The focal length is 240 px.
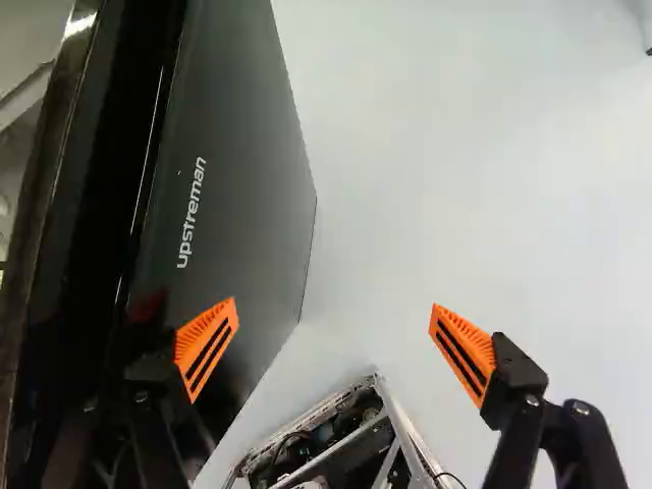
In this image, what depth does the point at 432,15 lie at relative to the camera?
961 mm

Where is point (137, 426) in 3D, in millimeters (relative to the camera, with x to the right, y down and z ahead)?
(-76, 66, 91)

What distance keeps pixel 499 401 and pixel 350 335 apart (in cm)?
78.8

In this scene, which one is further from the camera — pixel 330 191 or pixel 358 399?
pixel 330 191

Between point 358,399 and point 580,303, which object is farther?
point 580,303

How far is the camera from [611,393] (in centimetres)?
87.7

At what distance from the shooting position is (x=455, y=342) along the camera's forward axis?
14.6 cm

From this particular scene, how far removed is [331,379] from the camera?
849 millimetres

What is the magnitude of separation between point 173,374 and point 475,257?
986 mm

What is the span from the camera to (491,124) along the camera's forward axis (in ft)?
3.065

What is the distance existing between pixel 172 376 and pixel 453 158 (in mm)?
1056

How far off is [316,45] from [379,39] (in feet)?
0.825

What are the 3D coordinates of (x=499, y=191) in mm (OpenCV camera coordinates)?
(618, -242, 918)

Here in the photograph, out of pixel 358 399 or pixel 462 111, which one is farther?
pixel 462 111

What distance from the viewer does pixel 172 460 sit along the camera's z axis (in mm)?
81

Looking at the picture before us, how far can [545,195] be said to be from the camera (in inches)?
36.16

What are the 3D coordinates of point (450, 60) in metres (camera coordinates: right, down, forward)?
(0.452, -0.768, 0.950)

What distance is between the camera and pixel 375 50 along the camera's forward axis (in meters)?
0.951

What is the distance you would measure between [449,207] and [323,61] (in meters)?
0.751

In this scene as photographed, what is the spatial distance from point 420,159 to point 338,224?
0.398 meters

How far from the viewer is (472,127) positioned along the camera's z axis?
0.933m
